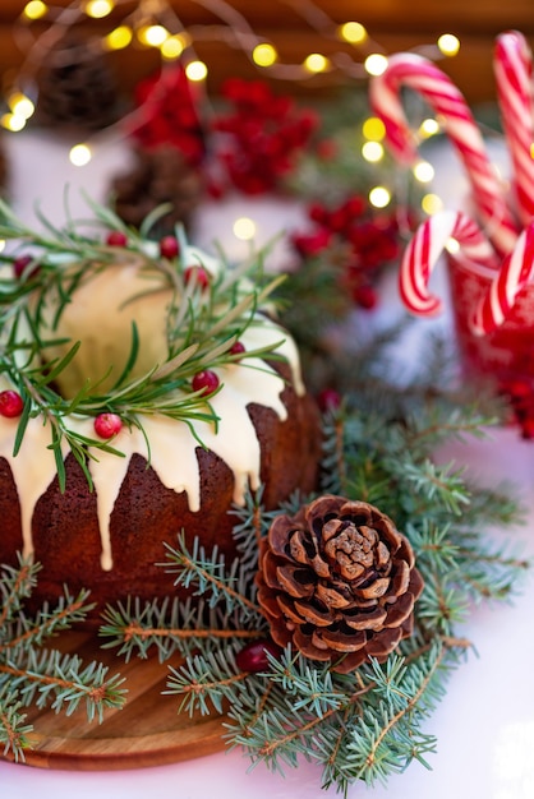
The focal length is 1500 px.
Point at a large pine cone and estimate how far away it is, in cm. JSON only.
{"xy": [337, 582], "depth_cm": 59.6}
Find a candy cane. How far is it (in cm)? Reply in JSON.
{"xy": [454, 129], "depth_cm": 74.9}
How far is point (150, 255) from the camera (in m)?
0.721
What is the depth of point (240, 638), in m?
0.643
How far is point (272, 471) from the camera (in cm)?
67.4
